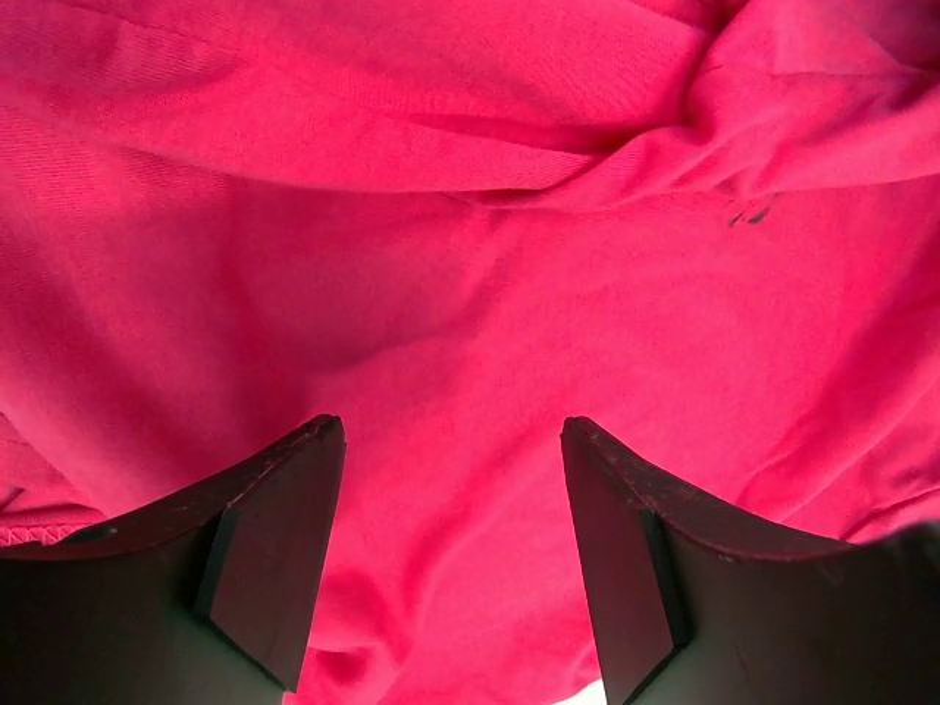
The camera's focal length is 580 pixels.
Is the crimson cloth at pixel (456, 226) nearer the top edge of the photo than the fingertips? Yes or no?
Yes
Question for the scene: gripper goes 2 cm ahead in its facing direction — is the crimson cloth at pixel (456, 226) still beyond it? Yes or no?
Yes
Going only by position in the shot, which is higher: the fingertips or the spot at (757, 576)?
The fingertips
